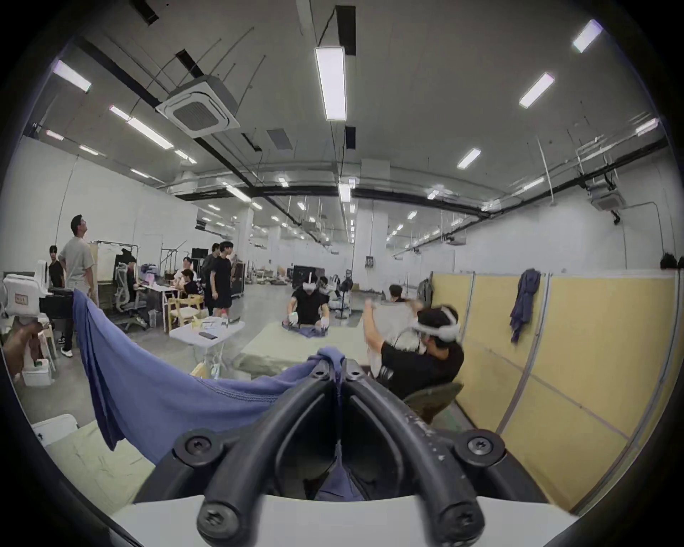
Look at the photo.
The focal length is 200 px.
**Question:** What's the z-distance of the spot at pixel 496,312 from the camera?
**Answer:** ~1.35 m.

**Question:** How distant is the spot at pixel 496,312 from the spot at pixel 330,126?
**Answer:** ~5.55 m.

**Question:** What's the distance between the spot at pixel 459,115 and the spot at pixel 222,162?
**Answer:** ~5.79 m.

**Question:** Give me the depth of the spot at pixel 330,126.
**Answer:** ~4.49 m.

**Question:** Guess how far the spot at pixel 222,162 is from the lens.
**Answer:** ~3.76 m.

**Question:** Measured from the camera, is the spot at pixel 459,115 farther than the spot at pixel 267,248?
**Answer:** Nope.

